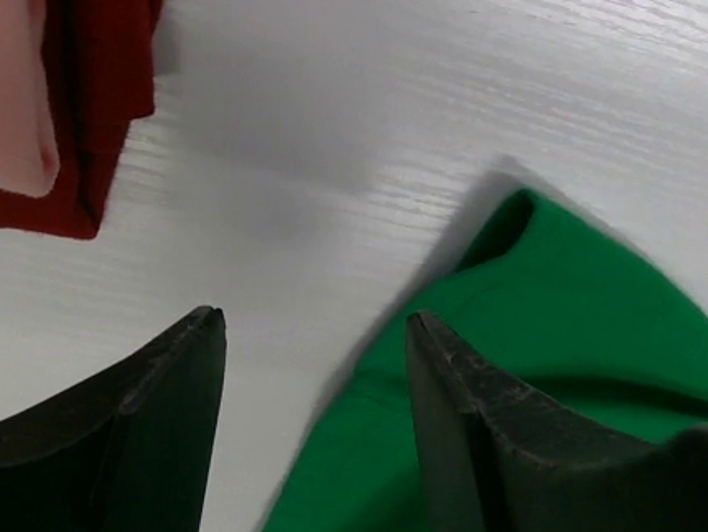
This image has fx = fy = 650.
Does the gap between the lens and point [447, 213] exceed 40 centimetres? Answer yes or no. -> No
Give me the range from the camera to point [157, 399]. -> 9.3 centimetres
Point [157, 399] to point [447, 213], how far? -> 10.4 centimetres
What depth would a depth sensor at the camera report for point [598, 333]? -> 20.1 centimetres
